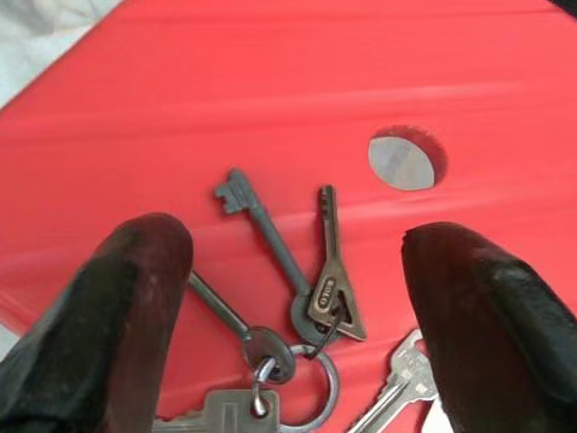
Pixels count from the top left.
Query: how far away is the point at (546, 257) from the point at (400, 131)
(Unit: inches) Roughly is fine.
Result: 3 inches
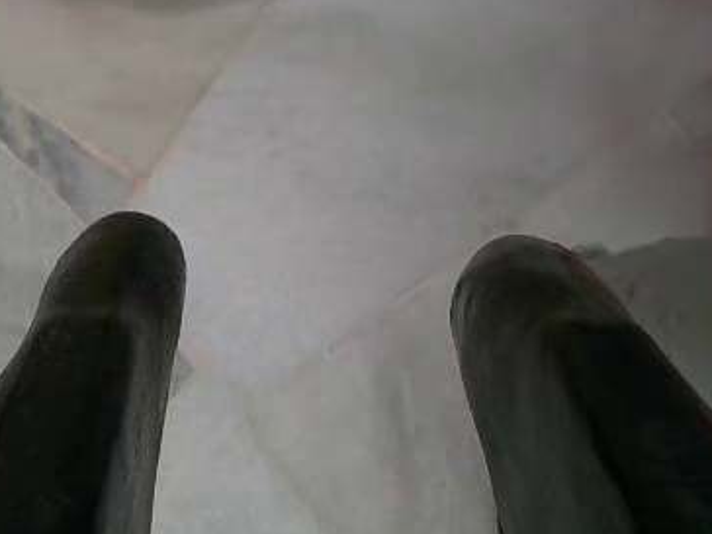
Query: how far away is the point at (268, 42) from the point at (689, 425)
a. 25 inches b. 55 inches
Result: a. 25 inches
